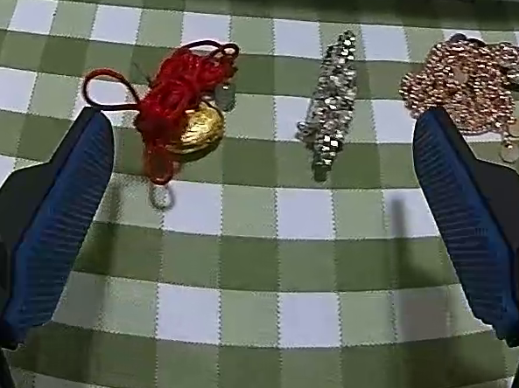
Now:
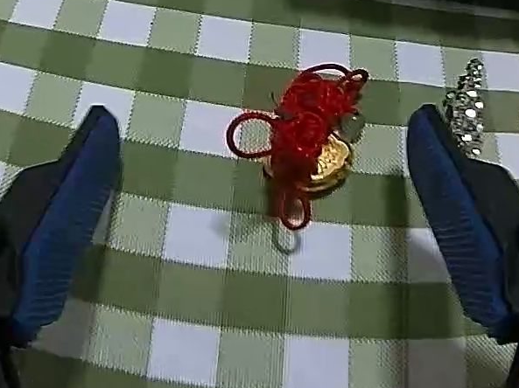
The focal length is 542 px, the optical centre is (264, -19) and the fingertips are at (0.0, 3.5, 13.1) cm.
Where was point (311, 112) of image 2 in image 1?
[175, 81]
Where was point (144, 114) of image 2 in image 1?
[45, 92]
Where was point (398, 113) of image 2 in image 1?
[273, 83]
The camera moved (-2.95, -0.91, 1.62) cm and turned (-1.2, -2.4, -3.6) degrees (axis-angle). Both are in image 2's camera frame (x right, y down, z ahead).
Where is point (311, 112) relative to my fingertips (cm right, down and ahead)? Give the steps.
Same point in image 1: (175, 81)
Lens distortion: small
With the camera's turn undone = (175, 81) rotated by (1.2, 2.4, 3.6) degrees = (193, 64)
Disparity in x = 193 - 311 = -118 px
Pixels from centre = 193 - 264 = -71 px
Depth = (focal length × move right - pixels from centre × move ahead) / disparity = (542 × (-2.95) - (-71) × 1.62) / (-118) = (-1598.9 - (-115.02)) / (-118) = -1483.88 / (-118) = 12.6 cm
Right of the camera = (x - centre x) × depth / focal length = (311 - 264) × 12.6 / 542 = 1.1 cm
Down from the camera = (y - centre y) × depth / focal length = (112 - (-19)) × 12.6 / 542 = 3.0 cm
Offset = (right, down, depth) - fingertips = (1.1, 3.0, 12.6) - (0.0, 3.5, 13.1) = (1.1, -0.5, -0.5) cm
Between the fingers? yes
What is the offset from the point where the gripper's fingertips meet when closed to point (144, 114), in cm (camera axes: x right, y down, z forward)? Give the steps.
Same point in image 1: (45, 92)
Lens distortion: too large to triangulate
Depth ≈ 13.6 cm
Right of the camera ≈ -3.1 cm
Down from the camera ≈ 3.5 cm
Offset = (right, down, depth) - fingertips = (-3.1, 3.5, 13.6) - (0.0, 3.5, 13.1) = (-3.1, 0.0, 0.5) cm
Between the fingers? maybe
